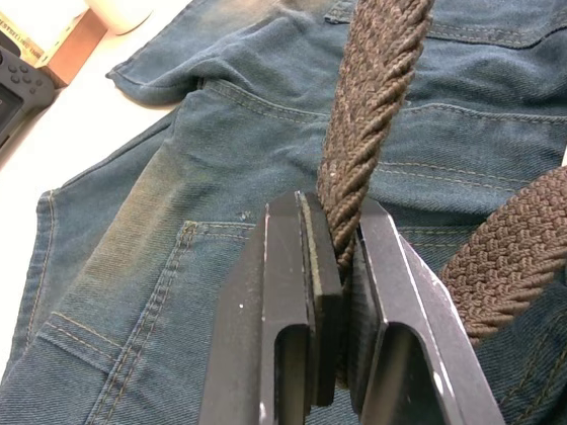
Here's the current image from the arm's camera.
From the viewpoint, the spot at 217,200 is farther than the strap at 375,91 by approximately 18 cm.
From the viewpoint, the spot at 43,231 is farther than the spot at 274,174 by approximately 11 cm.
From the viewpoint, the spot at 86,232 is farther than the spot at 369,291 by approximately 26 cm.
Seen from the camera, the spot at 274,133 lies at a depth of 27 cm.
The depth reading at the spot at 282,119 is 27 cm.
